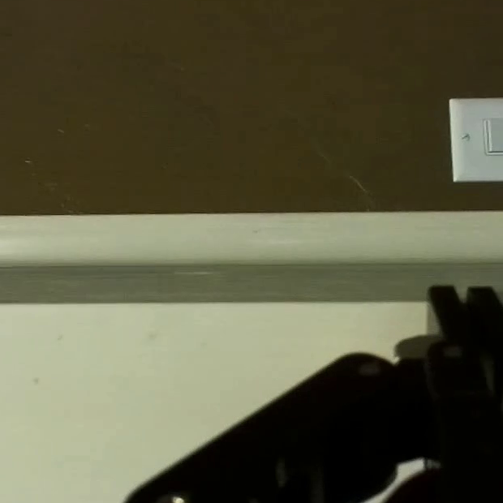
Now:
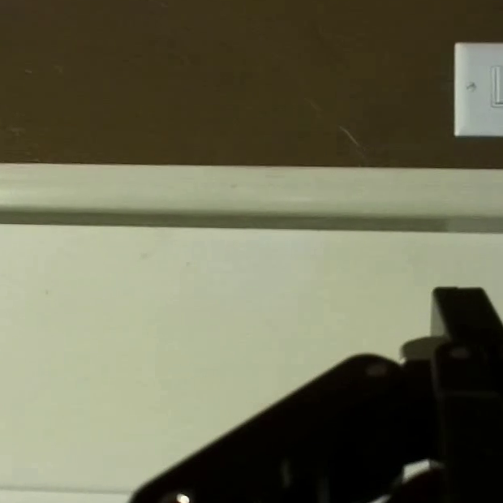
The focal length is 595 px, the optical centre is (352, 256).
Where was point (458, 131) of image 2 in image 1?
[456, 177]
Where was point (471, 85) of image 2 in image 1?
[466, 136]
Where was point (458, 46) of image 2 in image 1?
[452, 102]
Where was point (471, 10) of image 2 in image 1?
[463, 70]
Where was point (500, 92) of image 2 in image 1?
[492, 141]
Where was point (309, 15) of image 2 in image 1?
[318, 77]
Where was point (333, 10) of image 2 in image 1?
[339, 71]
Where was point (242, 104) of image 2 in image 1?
[259, 157]
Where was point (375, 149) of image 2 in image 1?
[381, 195]
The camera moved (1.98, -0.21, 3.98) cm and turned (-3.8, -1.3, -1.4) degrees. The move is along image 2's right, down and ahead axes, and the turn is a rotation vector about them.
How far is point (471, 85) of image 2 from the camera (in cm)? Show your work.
Same point in image 1: (466, 136)
Lens distortion: small
Without the rotation = (466, 136) rotated by (3.8, 1.3, 1.4) degrees = (485, 97)
Disparity in x = 485 - 471 = 14 px
Pixels from centre = 485 - 352 = 133 px
Depth = (focal length * move right - pixels from centre * move ahead) / disparity = (595 * 1.98 - 133 * 3.98) / 14 = (1178.1 - 529.34) / 14 = 648.76 / 14 = 46.3 cm
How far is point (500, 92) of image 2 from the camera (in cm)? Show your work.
Same point in image 1: (492, 141)
Lens distortion: small
Without the rotation = (492, 141) rotated by (3.8, 1.3, 1.4) degrees = (512, 102)
Disparity in x = 512 - 500 = 12 px
Pixels from centre = 512 - 352 = 160 px
Depth = (focal length * move right - pixels from centre * move ahead) / disparity = (595 * 1.98 - 160 * 3.98) / 12 = (1178.1 - 636.8) / 12 = 541.3 / 12 = 45.1 cm
